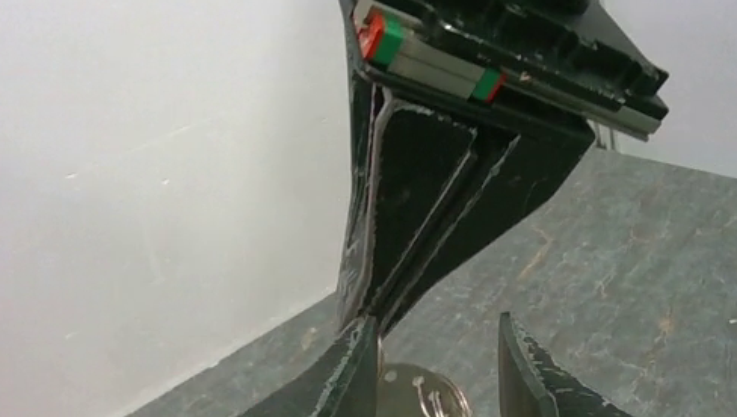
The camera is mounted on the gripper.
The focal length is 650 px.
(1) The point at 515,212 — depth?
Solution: I'd estimate 16.2 cm.
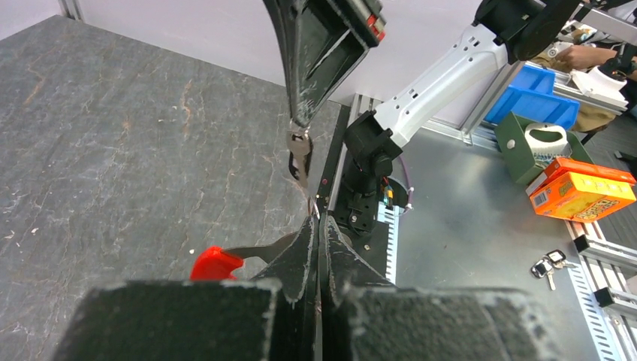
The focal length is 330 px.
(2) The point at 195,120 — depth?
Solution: I'd estimate 63.5 cm.
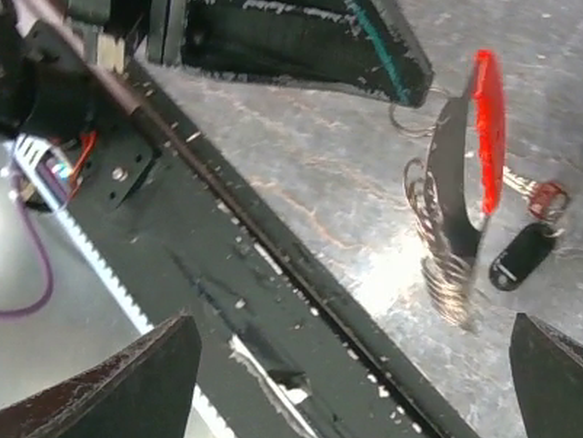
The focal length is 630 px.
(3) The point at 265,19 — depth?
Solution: I'd estimate 18.4 cm.
